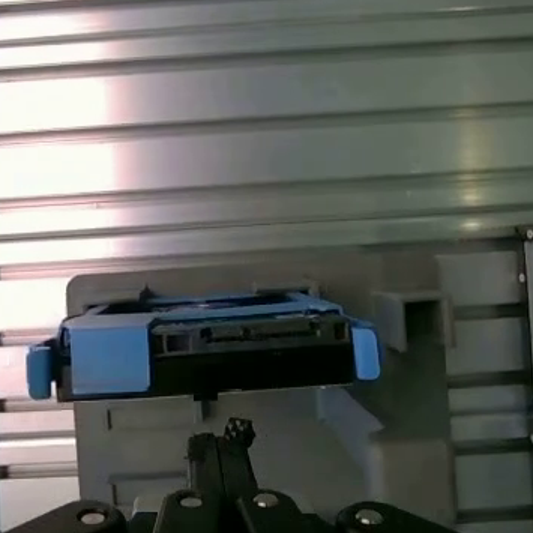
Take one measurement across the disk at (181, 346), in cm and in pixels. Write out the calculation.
Actual size: about 11.3 cm
Edges: (32, 346), (377, 346)
Size in the image = 377 - 32 = 345 px
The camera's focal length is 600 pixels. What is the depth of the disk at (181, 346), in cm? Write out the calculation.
Depth = focal length * actual size / size in the image = 600 * 11.3 / 345 = 19.7 cm
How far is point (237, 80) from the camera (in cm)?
35.6
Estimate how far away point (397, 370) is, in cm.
34.5
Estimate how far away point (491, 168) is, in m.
0.351
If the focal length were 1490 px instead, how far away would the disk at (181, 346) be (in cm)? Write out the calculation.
Depth = focal length * actual size / size in the image = 1490 * 11.3 / 345 = 48.8 cm
